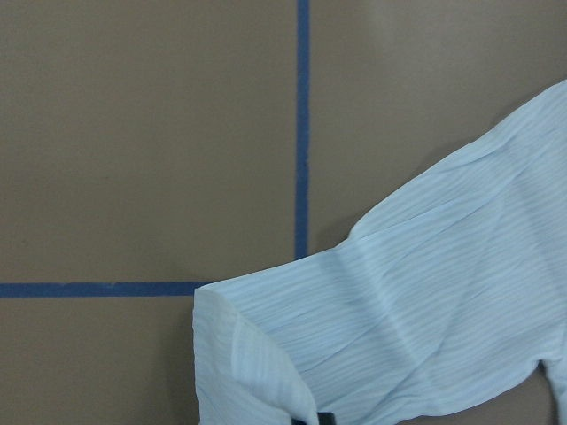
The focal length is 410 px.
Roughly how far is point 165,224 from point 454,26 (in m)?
0.28

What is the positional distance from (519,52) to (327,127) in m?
0.18

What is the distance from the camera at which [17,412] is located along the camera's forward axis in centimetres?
27.0

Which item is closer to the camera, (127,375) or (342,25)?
(127,375)

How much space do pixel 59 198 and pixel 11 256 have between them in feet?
0.17

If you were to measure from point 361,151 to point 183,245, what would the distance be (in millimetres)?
151

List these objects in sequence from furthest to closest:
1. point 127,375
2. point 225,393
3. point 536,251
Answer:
point 536,251
point 127,375
point 225,393

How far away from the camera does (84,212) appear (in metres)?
0.30

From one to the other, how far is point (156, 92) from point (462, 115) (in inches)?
9.48

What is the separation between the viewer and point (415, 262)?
0.30 m

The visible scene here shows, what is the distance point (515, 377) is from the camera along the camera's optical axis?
29.6 cm

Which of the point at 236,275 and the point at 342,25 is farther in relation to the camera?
the point at 342,25

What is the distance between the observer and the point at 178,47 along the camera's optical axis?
0.32 metres

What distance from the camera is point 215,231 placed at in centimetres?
30.1

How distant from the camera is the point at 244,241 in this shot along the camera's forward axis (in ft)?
0.99

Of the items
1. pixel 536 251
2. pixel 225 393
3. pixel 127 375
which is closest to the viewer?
pixel 225 393

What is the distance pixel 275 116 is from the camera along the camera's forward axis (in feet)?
1.04

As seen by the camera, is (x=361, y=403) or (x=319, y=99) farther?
(x=319, y=99)

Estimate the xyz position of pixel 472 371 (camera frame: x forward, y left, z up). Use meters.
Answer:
(0.297, -0.136, -0.113)

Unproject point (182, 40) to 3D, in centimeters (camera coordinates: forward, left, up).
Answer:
(32.2, 8.0, 13.7)

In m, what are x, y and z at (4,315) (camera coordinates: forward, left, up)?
(0.281, 0.191, -0.069)

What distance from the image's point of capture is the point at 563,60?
0.35m

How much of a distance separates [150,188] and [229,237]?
69mm
